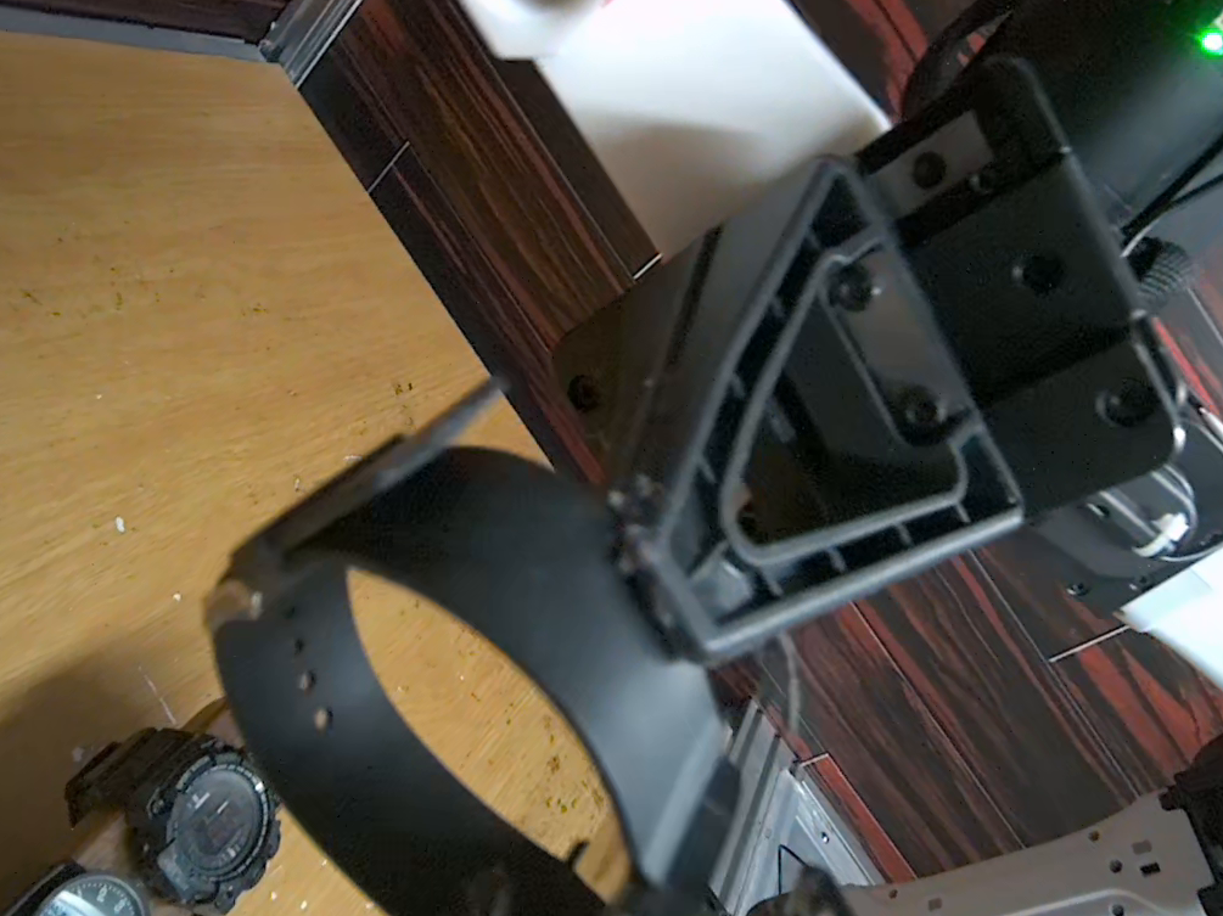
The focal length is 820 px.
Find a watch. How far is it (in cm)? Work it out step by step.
Pixel: (188, 791)
Edges: (110, 744), (261, 877)
Apparent size = √((261 - 110)² + (877 - 744)²) = 201 px
Physical size ≈ 7.4 cm
Depth = focal length × physical size / apparent size = 820 × 7.4 / 201 = 30.2 cm
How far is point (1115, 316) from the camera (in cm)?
13.9
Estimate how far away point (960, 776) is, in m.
0.74
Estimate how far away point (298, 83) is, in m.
0.77
